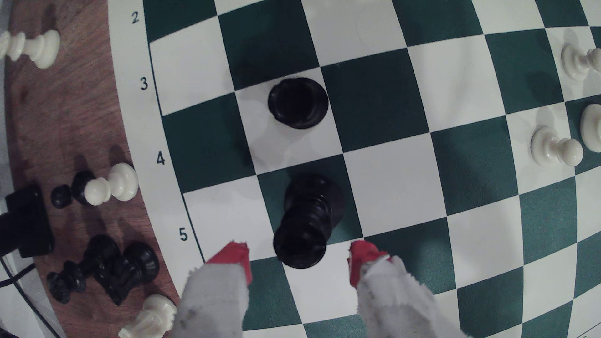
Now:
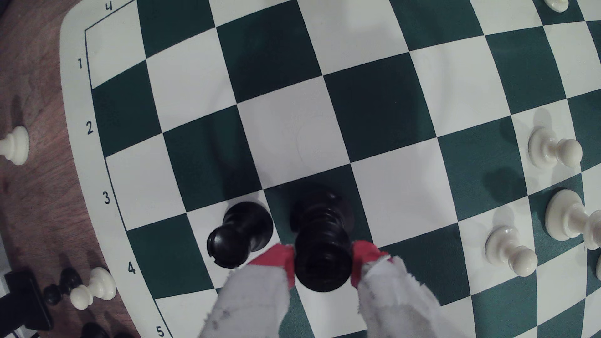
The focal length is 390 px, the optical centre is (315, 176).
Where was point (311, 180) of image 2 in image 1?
[368, 59]
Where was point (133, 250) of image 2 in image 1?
[166, 138]
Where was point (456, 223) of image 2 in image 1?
[504, 116]
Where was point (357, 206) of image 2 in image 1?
[413, 88]
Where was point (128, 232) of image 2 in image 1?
[163, 118]
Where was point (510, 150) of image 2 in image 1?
[546, 57]
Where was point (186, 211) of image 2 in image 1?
[234, 90]
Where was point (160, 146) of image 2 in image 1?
[212, 27]
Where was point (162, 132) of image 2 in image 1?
[218, 15]
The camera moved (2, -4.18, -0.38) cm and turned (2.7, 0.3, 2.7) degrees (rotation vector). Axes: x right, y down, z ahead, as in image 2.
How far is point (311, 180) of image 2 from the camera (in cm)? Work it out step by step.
Same point in image 1: (368, 59)
Lens distortion: too large to triangulate
Estimated depth: about 15.2 cm
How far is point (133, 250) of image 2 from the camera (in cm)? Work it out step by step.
Same point in image 1: (166, 138)
Lens distortion: too large to triangulate
Estimated depth: about 16.4 cm
